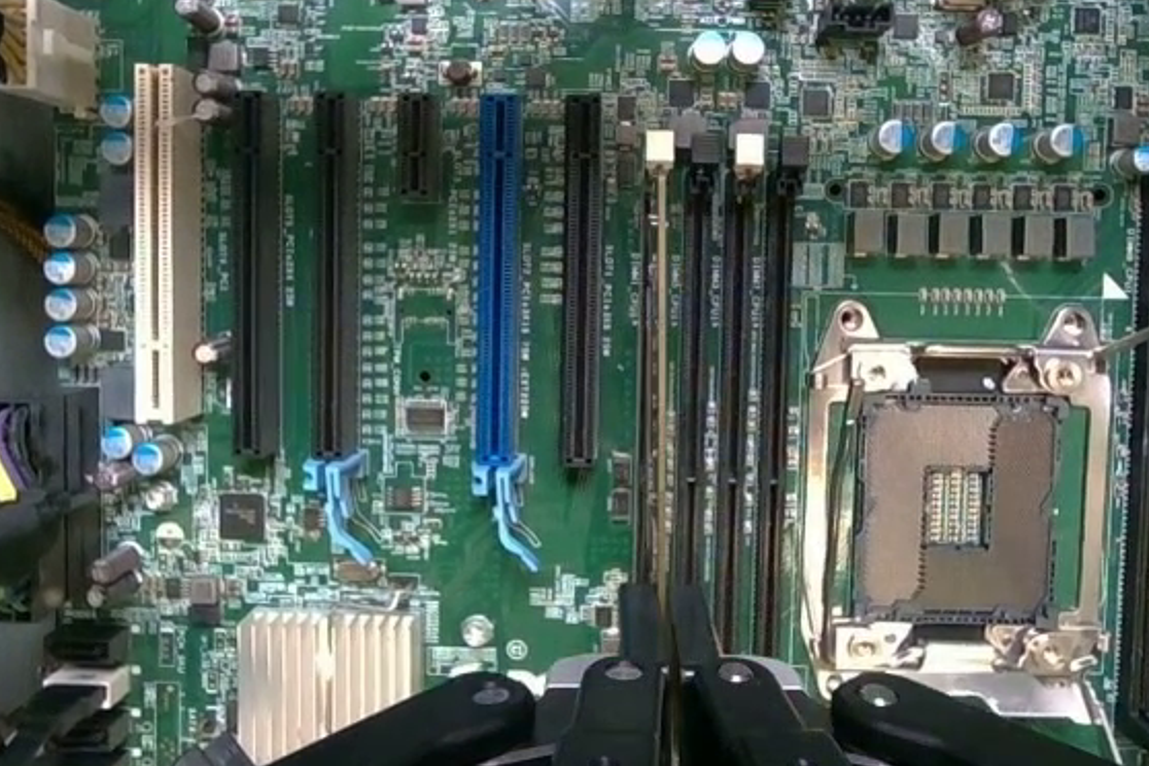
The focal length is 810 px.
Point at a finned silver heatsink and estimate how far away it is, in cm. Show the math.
Pixel: (332, 666)
Edges: (237, 685), (423, 685)
Span in the image = 423 - 237 = 186 px
Actual span ~ 4.7 cm
Depth = focal length * actual span / span in the image = 810 * 4.7 / 186 = 20.5 cm
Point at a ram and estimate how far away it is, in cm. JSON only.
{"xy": [657, 379], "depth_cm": 20.4}
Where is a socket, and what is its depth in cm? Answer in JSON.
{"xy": [952, 499], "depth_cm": 20.5}
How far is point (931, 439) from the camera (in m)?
0.205
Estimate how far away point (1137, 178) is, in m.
0.202
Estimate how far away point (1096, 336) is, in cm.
20.4
